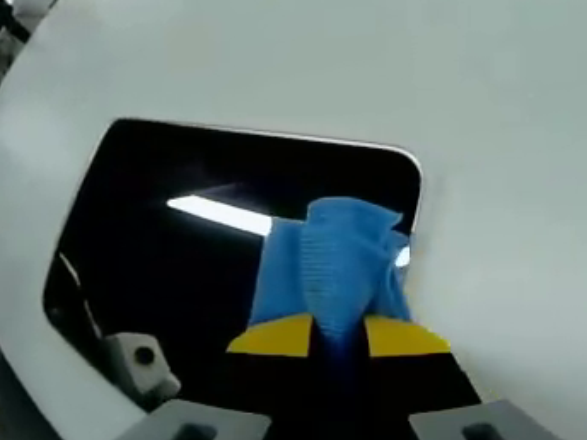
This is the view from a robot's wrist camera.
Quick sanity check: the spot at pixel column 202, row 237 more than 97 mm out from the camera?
yes
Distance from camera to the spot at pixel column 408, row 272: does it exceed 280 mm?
no
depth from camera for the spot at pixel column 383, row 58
175 mm
